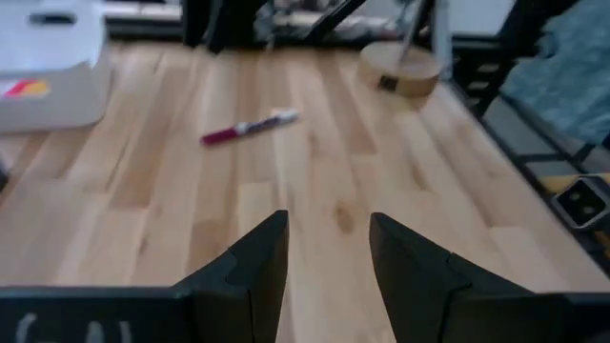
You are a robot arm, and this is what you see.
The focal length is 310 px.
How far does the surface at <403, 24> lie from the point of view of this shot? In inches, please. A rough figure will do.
26 inches
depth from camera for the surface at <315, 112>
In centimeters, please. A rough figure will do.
45 centimeters
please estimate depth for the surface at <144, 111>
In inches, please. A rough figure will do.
16 inches
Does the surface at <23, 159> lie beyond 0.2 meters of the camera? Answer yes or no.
yes
